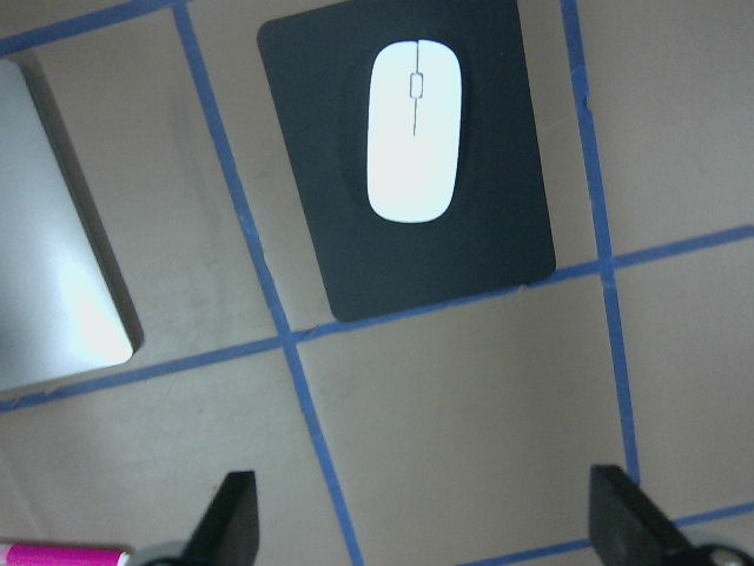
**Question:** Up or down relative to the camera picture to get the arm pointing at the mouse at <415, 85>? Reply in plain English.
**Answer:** To face the mouse at <415, 85> head-on, the arm should shift in its camera frame up.

